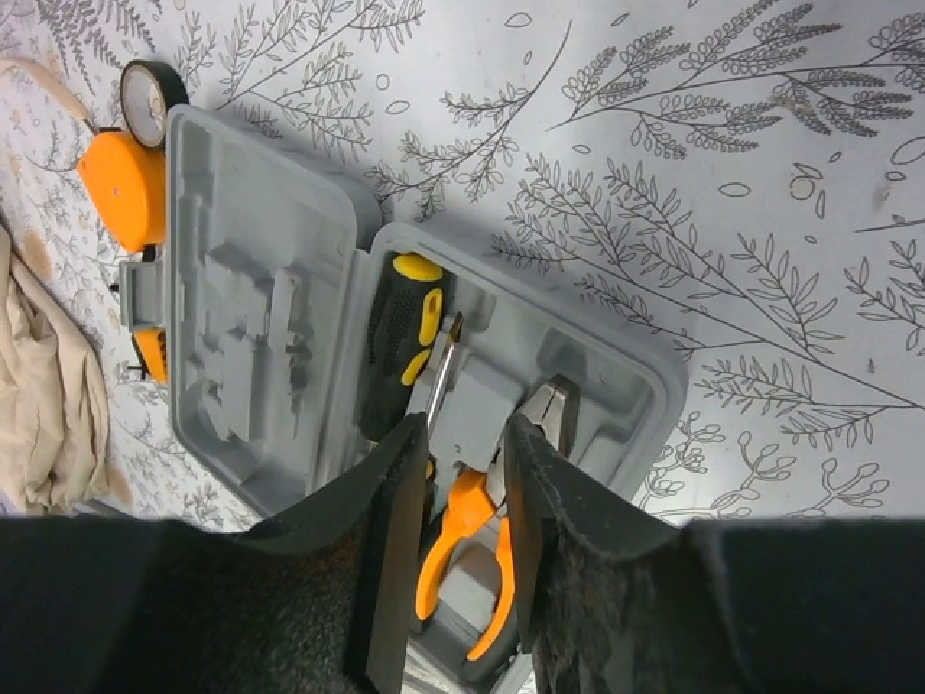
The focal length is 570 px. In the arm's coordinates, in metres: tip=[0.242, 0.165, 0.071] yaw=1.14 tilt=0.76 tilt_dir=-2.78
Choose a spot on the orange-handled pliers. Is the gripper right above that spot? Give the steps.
Orange-handled pliers: pixel (477, 492)
Going straight down, the gripper lands at: (559, 359)
Gap right in the image ≈ -0.024 m
Gap up in the image ≈ -0.056 m
Image right, in the arm's axes = (cos(yaw), sin(yaw)) = (cos(1.14), sin(1.14)) = (0.418, 0.909)
Image up, in the arm's axes = (-sin(yaw), cos(yaw)) = (-0.909, 0.418)
Move = gap right × image right + gap up × image up = -0.024 × (0.418, 0.909) + (-0.056) × (-0.909, 0.418) = (0.041, -0.045) m
Goal = tip + move = (0.242, 0.165) + (0.041, -0.045) = (0.283, 0.120) m
Length of the move = √(0.041² + (-0.045)²) = 0.061 m
Lined up (within 0.02 m)? 0.061 ≥ 0.02, so no
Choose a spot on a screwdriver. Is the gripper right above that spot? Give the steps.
Screwdriver: pixel (406, 314)
Going straight down, the gripper lands at: (559, 359)
Gap right in the image ≈ -0.052 m
Gap up in the image ≈ 0.011 m
Image right, in the arm's axes = (cos(yaw), sin(yaw)) = (cos(1.14), sin(1.14)) = (0.418, 0.909)
Image up, in the arm's axes = (-sin(yaw), cos(yaw)) = (-0.909, 0.418)
Move = gap right × image right + gap up × image up = -0.052 × (0.418, 0.909) + 0.011 × (-0.909, 0.418) = (-0.032, -0.043) m
Goal = tip + move = (0.242, 0.165) + (-0.032, -0.043) = (0.210, 0.122) m
Length of the move = √((-0.032)² + (-0.043)²) = 0.054 m
Lined up (within 0.02 m)? 0.054 ≥ 0.02, so no
